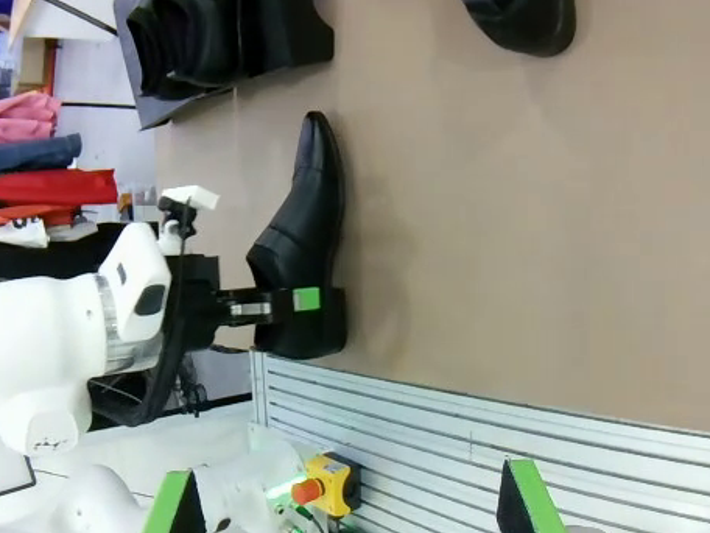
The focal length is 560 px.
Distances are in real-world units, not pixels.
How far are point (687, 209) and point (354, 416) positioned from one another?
24.20 inches

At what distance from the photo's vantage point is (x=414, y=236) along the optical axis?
1.827 feet

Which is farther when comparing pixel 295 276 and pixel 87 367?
pixel 295 276

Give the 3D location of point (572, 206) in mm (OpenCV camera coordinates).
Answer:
(173, -50, 429)

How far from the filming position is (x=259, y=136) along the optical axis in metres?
0.749

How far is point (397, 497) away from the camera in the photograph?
2.580ft

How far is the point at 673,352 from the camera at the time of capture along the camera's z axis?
0.370 m

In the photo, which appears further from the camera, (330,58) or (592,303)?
(330,58)

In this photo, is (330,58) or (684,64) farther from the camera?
(330,58)

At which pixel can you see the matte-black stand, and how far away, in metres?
[298, 2], 0.585 metres

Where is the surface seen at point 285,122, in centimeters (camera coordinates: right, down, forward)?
(-8.7, -18.4, 70.4)

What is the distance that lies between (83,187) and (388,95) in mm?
1706

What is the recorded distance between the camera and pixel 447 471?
2.351ft

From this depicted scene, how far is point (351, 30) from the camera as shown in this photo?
601 mm

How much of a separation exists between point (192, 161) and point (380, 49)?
443mm

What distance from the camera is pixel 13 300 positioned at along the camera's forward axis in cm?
37.6

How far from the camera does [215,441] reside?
3.762 ft

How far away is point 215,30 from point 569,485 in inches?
25.22
